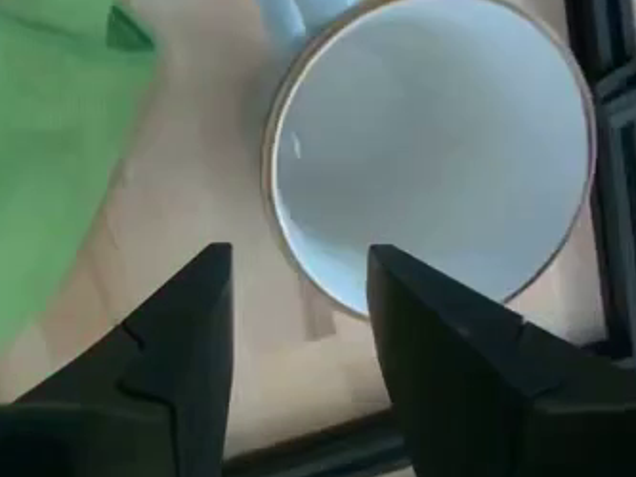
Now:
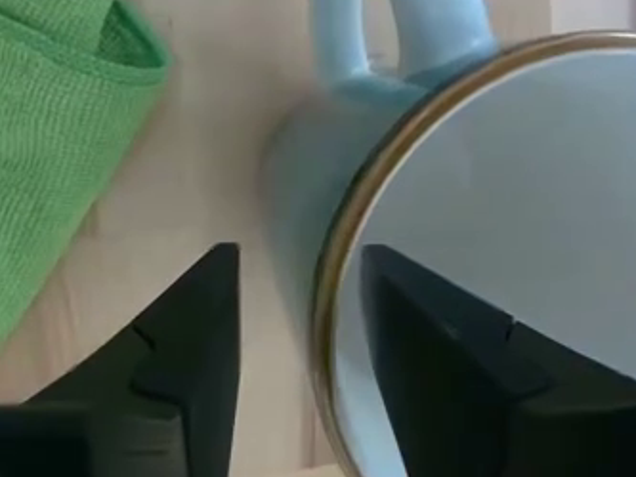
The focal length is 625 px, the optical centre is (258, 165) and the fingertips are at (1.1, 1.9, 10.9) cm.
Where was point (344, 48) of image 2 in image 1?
[288, 14]
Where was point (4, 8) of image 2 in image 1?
[38, 23]
